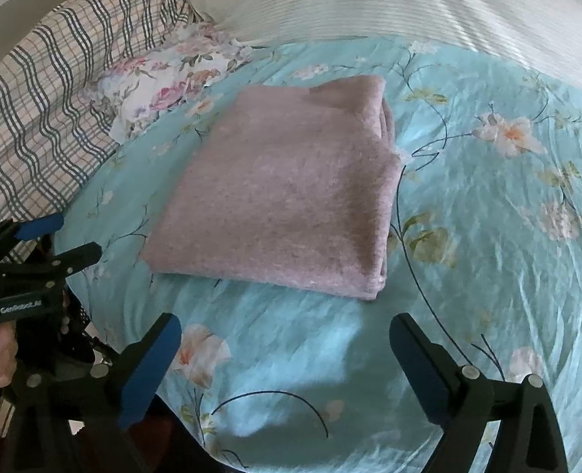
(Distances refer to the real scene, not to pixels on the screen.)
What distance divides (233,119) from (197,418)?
0.323 metres

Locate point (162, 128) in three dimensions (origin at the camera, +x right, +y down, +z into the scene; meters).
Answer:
(-0.287, -0.244, 0.515)

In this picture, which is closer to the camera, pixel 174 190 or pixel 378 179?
pixel 378 179

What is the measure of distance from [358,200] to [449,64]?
41.2 cm

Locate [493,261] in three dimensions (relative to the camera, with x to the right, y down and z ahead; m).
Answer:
(0.150, 0.018, 0.154)

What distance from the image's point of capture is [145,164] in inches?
16.69

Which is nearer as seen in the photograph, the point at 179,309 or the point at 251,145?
the point at 179,309

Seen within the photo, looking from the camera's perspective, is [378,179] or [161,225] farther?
[161,225]

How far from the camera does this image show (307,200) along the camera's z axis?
21.0 cm

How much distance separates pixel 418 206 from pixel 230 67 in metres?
0.639

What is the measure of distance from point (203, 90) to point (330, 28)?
348mm

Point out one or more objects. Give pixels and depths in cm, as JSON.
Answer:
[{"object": "pink garment", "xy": [287, 189], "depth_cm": 21.9}, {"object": "turquoise floral bedspread", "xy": [504, 237], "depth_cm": 16.2}]

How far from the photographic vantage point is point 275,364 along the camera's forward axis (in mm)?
170

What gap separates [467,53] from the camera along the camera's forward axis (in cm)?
34.8

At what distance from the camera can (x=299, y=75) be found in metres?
0.453

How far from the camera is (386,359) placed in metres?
0.148

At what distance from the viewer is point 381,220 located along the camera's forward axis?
0.170 meters

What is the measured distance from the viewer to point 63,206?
40.5 centimetres
